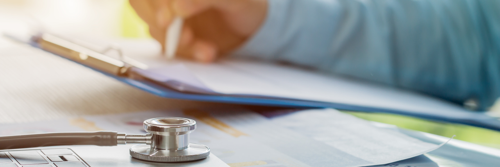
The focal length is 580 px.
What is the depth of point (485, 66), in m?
0.595
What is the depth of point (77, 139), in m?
0.324
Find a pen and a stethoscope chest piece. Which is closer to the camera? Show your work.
Pen: at (173, 37), depth ≈ 61.9 cm
Stethoscope chest piece: at (170, 142), depth ≈ 32.2 cm
Compare the depths: 32.2 < 61.9
Closer: stethoscope chest piece
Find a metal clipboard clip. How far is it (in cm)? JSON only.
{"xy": [87, 55], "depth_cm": 45.8}
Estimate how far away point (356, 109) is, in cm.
45.2
